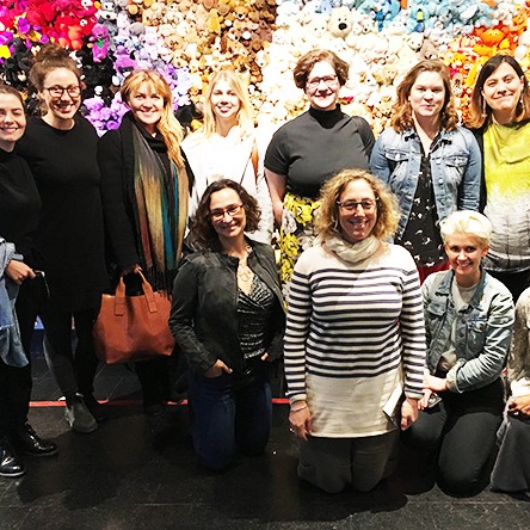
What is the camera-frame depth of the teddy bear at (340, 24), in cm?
426.6
